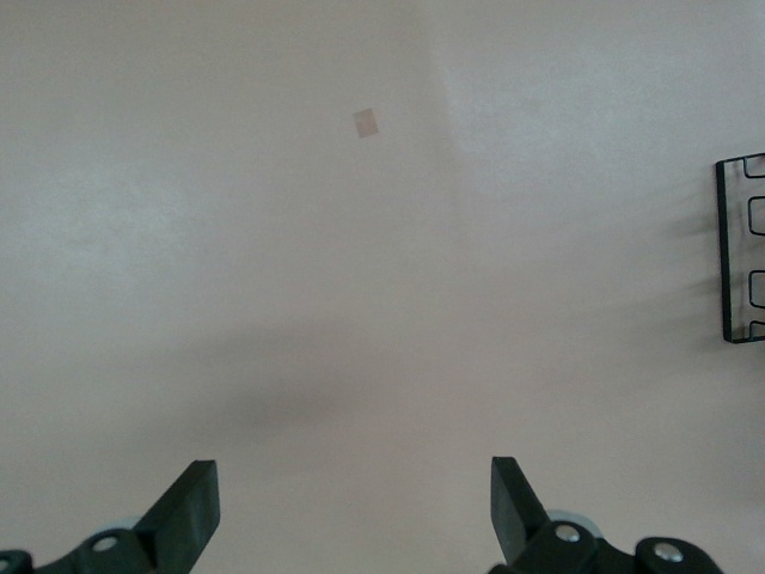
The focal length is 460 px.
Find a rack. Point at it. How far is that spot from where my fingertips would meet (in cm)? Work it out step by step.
Where the fingertips would meet: pixel (357, 467), depth: about 16.4 cm
Rack: pixel (742, 251), depth: about 56.1 cm
Ahead = object depth - fingertip depth = 56.1 - 16.4 = 39.7 cm
Right of the fingertips: about 44.6 cm
Down from the fingertips: about -11.2 cm
Total distance = sqrt(ahead^2 + right^2 + down^2) = sqrt(39.7^2 + 44.6^2 + (-11.2)^2) = 60.8 cm
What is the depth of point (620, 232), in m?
0.563
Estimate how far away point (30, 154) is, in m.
0.563
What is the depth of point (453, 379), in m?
0.595
